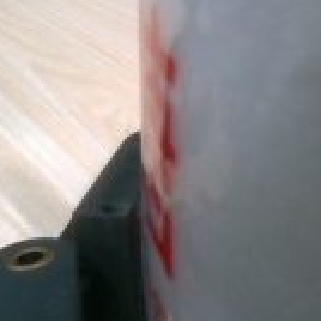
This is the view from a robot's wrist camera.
how far the spot at (6, 130) from the spot at (27, 137)
Use cm. Return JSON.
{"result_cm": 1.4}

how far the spot at (125, 56) from the spot at (3, 221)
Use cm. Return JSON.
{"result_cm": 18.2}

how far the spot at (99, 137) from the spot at (22, 236)
Use cm. Return JSON.
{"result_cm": 8.1}

What's the range from the camera to the spot at (6, 130), in cm? Return JSON.
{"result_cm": 30.2}

Estimate the camera's range to the spot at (125, 56). Use cm. Return JSON.
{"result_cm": 38.9}

How far is the spot at (111, 89) from where the picture was taken, in cm? Return JSON.
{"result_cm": 34.7}

closest to cam between the spot at (99, 137) and the spot at (22, 236)? Return JSON.
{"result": "spot at (22, 236)"}

